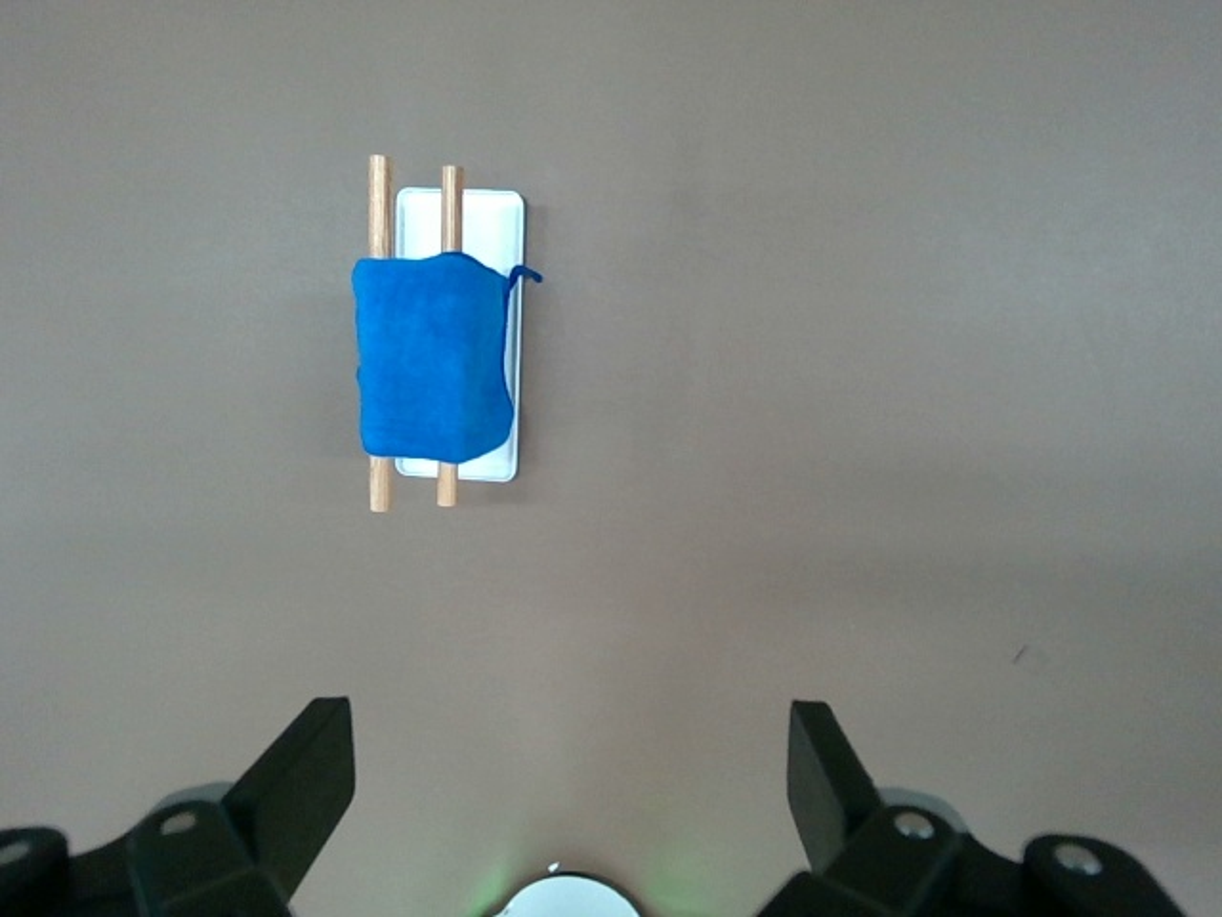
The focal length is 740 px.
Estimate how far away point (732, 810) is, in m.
0.68
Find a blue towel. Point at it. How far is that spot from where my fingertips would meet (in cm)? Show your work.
Where the fingertips would meet: at (570, 746), depth ≈ 16.4 cm
Blue towel: at (430, 314), depth ≈ 50.9 cm
Ahead = object depth - fingertip depth = 50.9 - 16.4 = 34.5 cm
Right of the fingertips ≈ -11.8 cm
Down from the fingertips ≈ -16.7 cm
Total distance = √(ahead² + right² + down²) = √(34.5² + (-11.8)² + (-16.7)²) = 40.1 cm
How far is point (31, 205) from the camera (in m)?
0.64
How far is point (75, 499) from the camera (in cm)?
68.2
